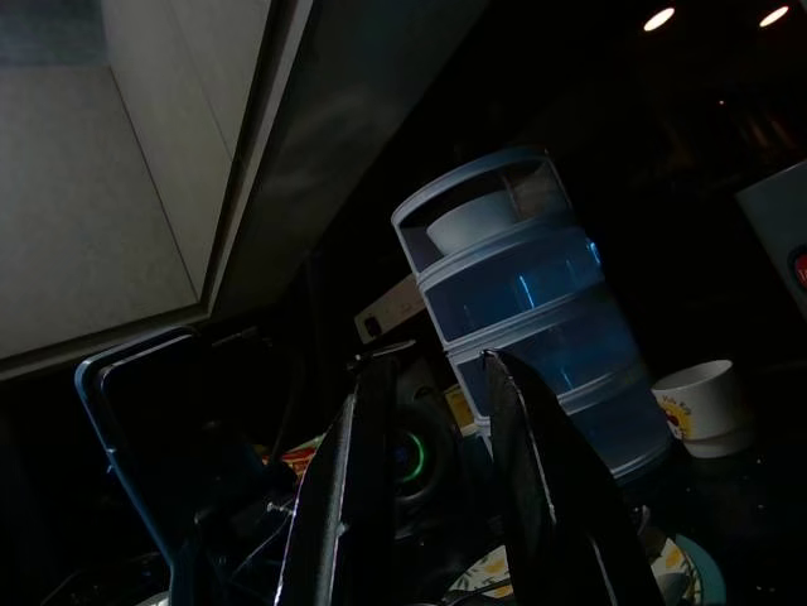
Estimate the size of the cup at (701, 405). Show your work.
Real size ≈ 9.8 cm
Endpoints: (689, 367), (719, 457)
Apparent size = √((719 − 689)² + (457 − 367)²) = 95 px
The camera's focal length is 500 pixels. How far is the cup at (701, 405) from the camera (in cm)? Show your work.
Depth = focal length × real size ÷ apparent size = 500 × 9.8 ÷ 95 = 51.6 cm
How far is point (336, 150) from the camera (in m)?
0.837
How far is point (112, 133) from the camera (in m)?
1.241
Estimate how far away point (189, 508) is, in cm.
19.1
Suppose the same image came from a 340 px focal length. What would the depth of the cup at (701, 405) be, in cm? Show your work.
Depth = focal length × real size ÷ apparent size = 340 × 9.8 ÷ 95 = 35.1 cm
